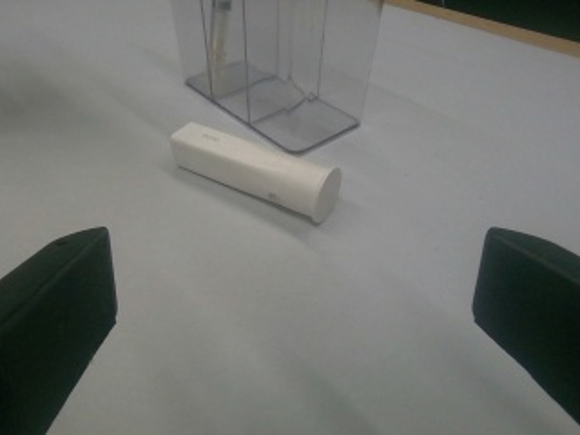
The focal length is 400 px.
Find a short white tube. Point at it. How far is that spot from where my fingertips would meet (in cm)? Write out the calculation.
Where the fingertips would meet: pixel (282, 240), depth ≈ 11.2 cm
Short white tube: pixel (269, 174), depth ≈ 18.0 cm
Forward = object depth - fingertip depth = 18.0 - 11.2 = 6.8 cm
Right of the fingertips ≈ -0.1 cm
Down from the fingertips ≈ -2.6 cm
Straight-line distance = sqrt(forward^2 + right^2 + down^2) = sqrt(6.8^2 + (-0.1)^2 + (-2.6)^2) = 7.3 cm
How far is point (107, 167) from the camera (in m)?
0.220
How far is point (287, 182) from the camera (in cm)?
17.5
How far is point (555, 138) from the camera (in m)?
0.235
